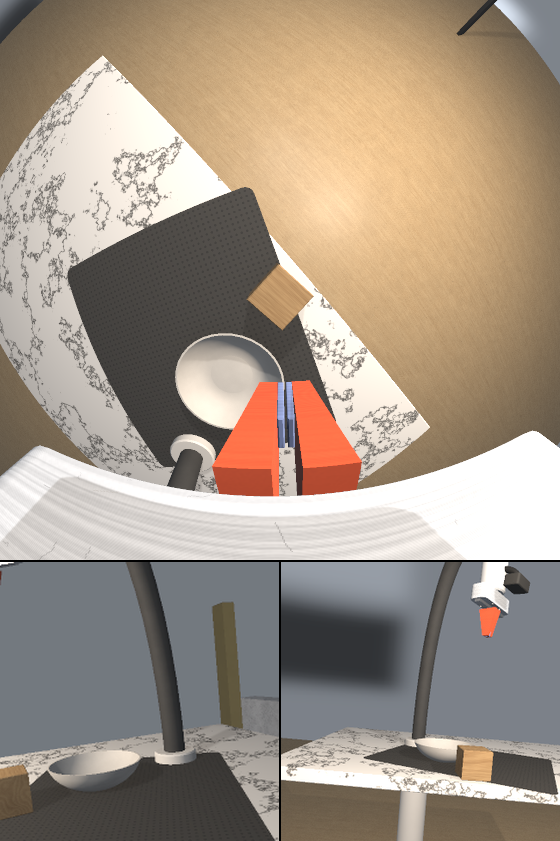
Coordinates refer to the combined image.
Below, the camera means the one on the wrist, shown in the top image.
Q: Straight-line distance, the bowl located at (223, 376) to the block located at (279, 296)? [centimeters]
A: 18.0cm
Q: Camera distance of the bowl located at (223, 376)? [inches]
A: 16.2in
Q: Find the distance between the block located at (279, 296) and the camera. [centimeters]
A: 34.5cm
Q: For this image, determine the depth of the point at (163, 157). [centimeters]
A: 38.0cm
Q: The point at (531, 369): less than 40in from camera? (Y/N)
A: N
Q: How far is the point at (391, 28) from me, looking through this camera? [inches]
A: 45.5in
